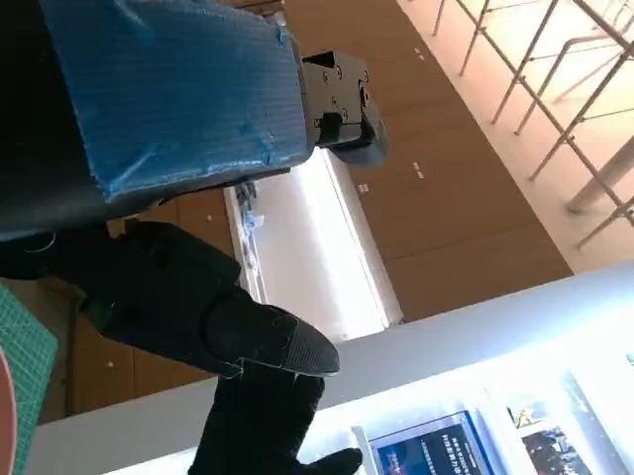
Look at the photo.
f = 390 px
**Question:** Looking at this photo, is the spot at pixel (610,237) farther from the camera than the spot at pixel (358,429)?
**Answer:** Yes.

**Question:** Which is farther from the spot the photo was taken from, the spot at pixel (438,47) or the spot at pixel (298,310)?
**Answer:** Of the spot at pixel (438,47) and the spot at pixel (298,310), the one farther from the camera is the spot at pixel (438,47).

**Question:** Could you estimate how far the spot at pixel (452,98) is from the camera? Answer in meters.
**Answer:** The scene depth at the spot at pixel (452,98) is 2.68 m.

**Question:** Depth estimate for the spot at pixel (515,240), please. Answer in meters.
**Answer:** The z-distance from the camera to the spot at pixel (515,240) is 2.07 m.

